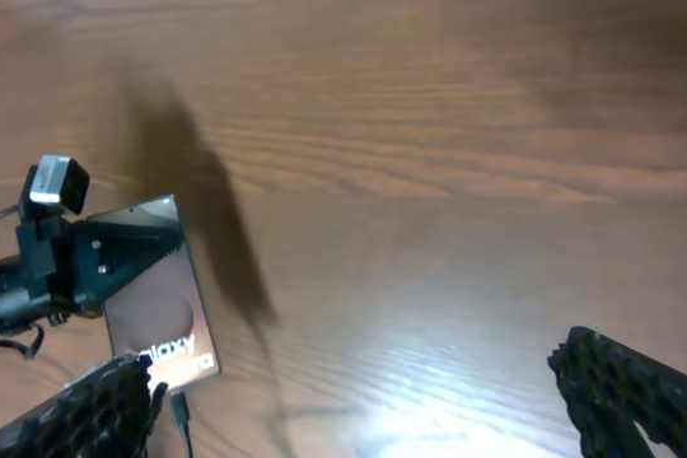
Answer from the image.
You're trying to reach the phone. Move left or right? Answer: Left.
In the direction the gripper is pointing, how far off is the phone? Answer: 0.211m.
